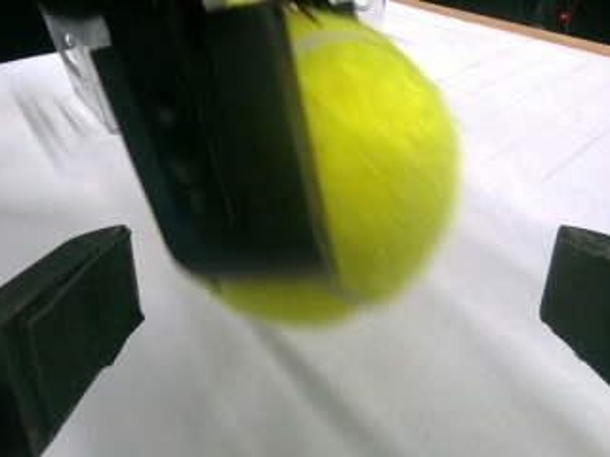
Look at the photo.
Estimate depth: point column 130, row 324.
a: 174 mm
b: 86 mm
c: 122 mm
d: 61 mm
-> b
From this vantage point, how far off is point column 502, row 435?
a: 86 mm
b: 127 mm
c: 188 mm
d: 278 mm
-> b
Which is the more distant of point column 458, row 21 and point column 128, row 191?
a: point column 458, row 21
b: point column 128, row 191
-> a
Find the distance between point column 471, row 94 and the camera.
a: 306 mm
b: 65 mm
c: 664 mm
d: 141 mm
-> a
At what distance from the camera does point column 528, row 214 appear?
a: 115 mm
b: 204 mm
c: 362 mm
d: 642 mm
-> b
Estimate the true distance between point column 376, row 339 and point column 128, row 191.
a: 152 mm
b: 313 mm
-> a
